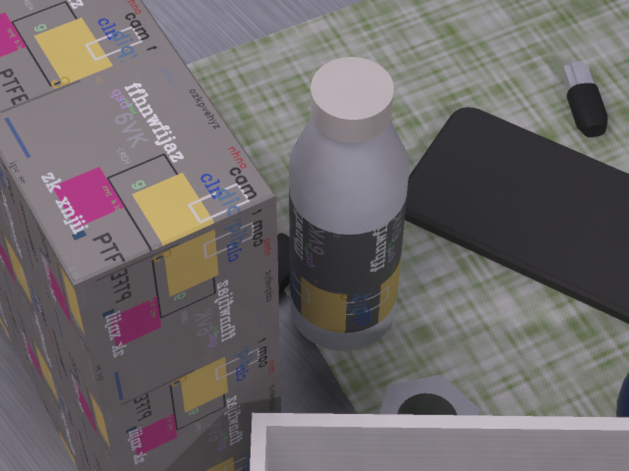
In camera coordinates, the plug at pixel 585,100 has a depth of 0.709 m.
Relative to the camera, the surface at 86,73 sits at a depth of 0.444 m.
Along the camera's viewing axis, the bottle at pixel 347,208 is 0.560 m out.
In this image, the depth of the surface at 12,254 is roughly 0.503 m.
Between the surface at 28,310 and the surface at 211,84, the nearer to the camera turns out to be the surface at 28,310.
